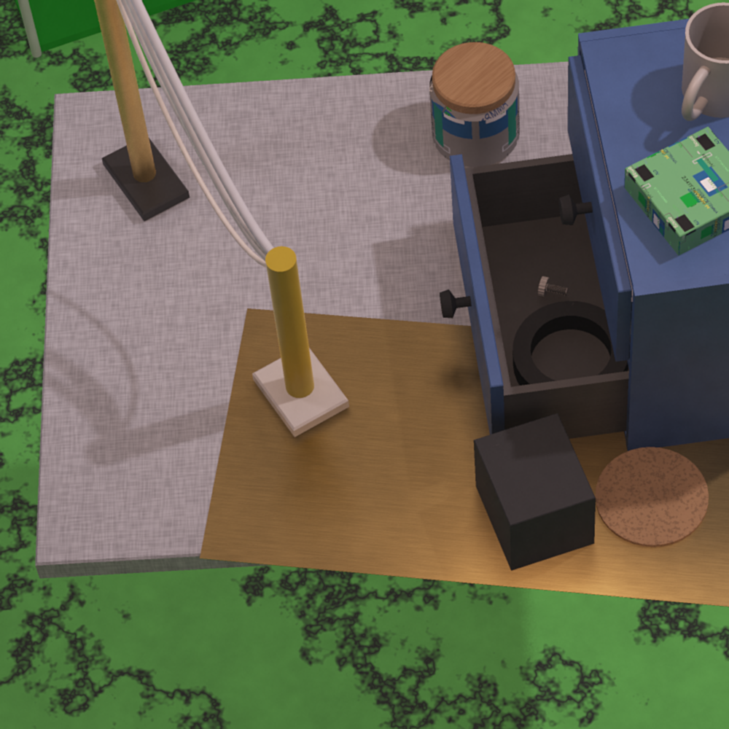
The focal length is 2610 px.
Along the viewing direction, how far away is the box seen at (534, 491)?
2.33 meters
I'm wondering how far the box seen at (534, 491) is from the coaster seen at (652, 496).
0.14 meters
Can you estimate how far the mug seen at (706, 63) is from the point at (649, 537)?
0.44 meters
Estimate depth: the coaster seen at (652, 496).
2.41 meters
